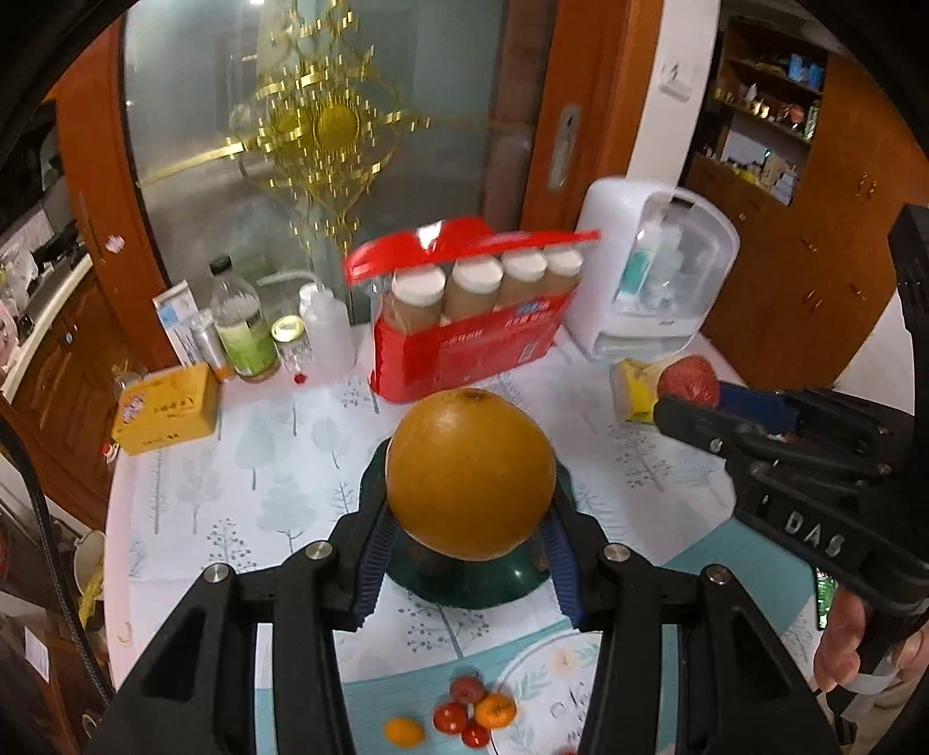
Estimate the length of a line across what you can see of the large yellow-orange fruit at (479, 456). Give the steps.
Real size ≈ 4.3 cm
Edges: (424, 544), (512, 405)
Size in the image = √((512 - 424)² + (544 - 405)²) = 165 px
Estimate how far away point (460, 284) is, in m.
0.362
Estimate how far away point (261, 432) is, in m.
0.422
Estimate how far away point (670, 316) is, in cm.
49.1
